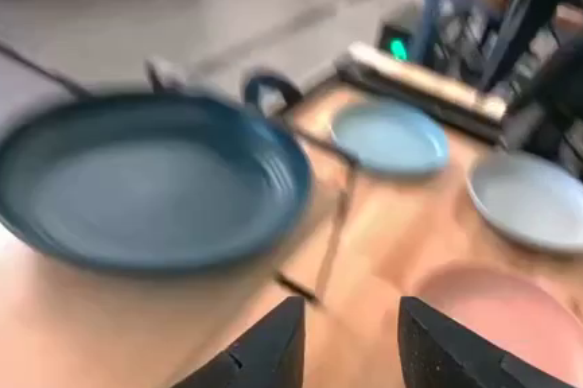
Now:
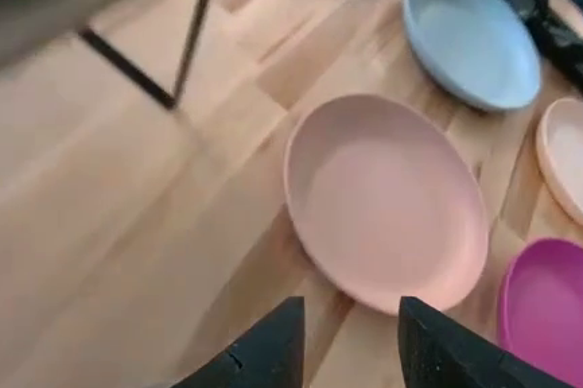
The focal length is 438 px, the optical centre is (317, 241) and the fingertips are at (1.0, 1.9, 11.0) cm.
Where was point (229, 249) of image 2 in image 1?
out of view
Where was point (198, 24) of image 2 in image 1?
[335, 246]
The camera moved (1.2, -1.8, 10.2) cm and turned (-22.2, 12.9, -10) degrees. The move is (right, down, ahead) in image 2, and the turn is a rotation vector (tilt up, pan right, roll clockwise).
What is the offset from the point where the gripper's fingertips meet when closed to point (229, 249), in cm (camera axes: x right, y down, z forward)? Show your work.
Match in image 1: out of view, so can't triangulate
Depth by eye ≈ 30.7 cm
Right of the camera = (x − centre x) × depth / focal length = (229 − 317) × 30.7 / 438 = -6.2 cm
Down from the camera = (y − centre y) × depth / focal length = (249 − 241) × 30.7 / 438 = 0.6 cm
Offset = (right, down, depth) − fingertips = (-6.2, 0.6, 30.7) − (1.0, 1.9, 11.0) = (-7.2, -1.3, 19.7) cm
Would closing now pinch that exact spot? no
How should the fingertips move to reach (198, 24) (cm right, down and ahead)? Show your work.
Match in image 1: (335, 246)
Lens distortion: small
With the camera's turn undone = (335, 246) rotated by (22.2, -12.9, 10) degrees = (247, 61)
Shift in x = 247 − 198 = 49 px
Pixels from centre = 247 − 317 = -70 px
Depth = (focal length × move right − pixels from centre × move ahead) / shift = (438 × 1.2 − (-70) × 10.2) / 49 = (525.6 − (-714)) / 49 = 1239.6 / 49 = 25.3 cm
Right of the camera = (x − centre x) × depth / focal length = (198 − 317) × 25.3 / 438 = -6.9 cm
Down from the camera = (y − centre y) × depth / focal length = (24 − 241) × 25.3 / 438 = -12.5 cm
Offset = (right, down, depth) − fingertips = (-6.9, -12.5, 25.3) − (1.0, 1.9, 11.0) = (-7.9, -14.4, 14.3) cm
Would closing now pinch that exact spot? no
